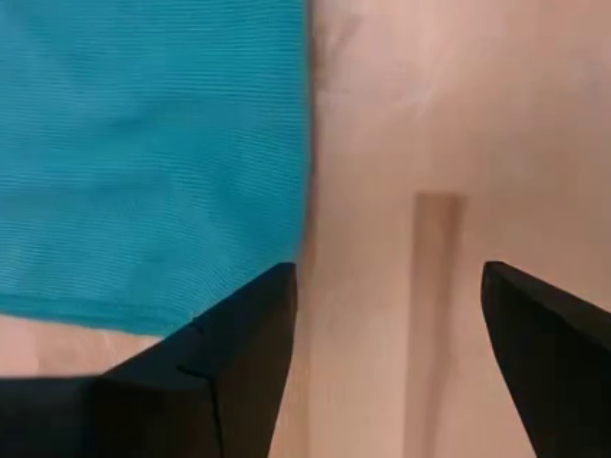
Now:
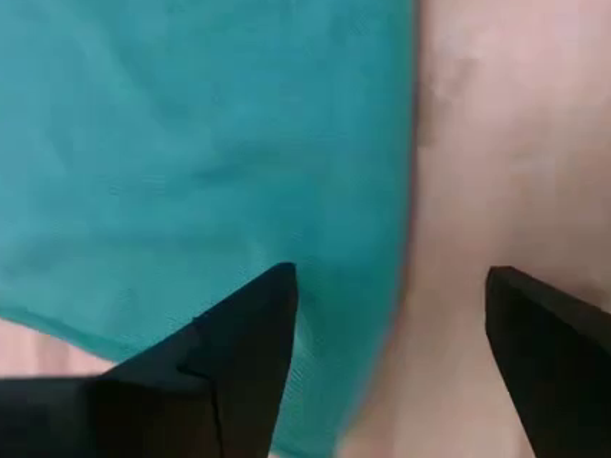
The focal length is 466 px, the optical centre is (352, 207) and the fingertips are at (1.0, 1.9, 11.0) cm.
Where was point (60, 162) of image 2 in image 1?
out of view
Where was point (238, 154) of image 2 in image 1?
[146, 105]
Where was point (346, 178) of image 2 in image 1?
[255, 120]
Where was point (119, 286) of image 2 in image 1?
[31, 240]
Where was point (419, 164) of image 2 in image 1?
[317, 106]
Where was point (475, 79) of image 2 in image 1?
[356, 34]
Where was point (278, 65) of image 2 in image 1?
[184, 18]
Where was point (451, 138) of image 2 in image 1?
[341, 82]
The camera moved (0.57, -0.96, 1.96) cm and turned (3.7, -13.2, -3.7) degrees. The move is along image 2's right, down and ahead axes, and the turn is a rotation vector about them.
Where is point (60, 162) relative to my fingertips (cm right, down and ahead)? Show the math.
In image 1: out of view, so can't triangulate
Estimated depth ≈ 15.1 cm
Right of the camera = (x − centre x) × depth / focal length = (60 − 352) × 15.1 / 466 = -9.5 cm
Down from the camera = (y − centre y) × depth / focal length = (162 − 207) × 15.1 / 466 = -1.5 cm
Offset = (right, down, depth) − fingertips = (-9.5, -1.5, 15.1) − (1.0, 1.9, 11.0) = (-10.5, -3.4, 4.1) cm
Between the fingers? no
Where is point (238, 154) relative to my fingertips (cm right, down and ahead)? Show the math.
In image 1: (146, 105)
Lens distortion: small
With the camera's turn undone = (146, 105) rotated by (-3.7, 13.2, 3.7) degrees = (271, 133)
Disparity in x = 271 − 238 = 33 px
Pixels from centre = 271 − 352 = -81 px
Depth = (focal length × move right − pixels from centre × move ahead) / disparity = (466 × 0.57 − (-81) × 1.96) / 33 = (265.62 − (-158.76)) / 33 = 424.38 / 33 = 12.9 cm
Right of the camera = (x − centre x) × depth / focal length = (238 − 352) × 12.9 / 466 = -3.2 cm
Down from the camera = (y − centre y) × depth / focal length = (154 − 207) × 12.9 / 466 = -1.5 cm
Offset = (right, down, depth) − fingertips = (-3.2, -1.5, 12.9) − (1.0, 1.9, 11.0) = (-4.2, -3.4, 1.9) cm
Between the fingers? no
